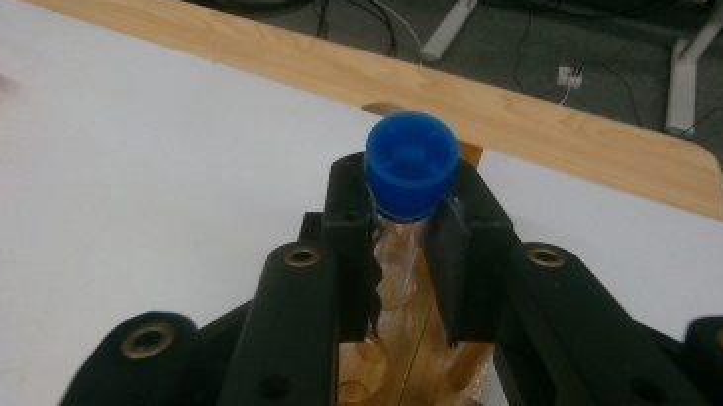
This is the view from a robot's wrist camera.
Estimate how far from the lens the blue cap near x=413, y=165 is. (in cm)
8.4 centimetres
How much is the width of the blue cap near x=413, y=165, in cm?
1.6 centimetres
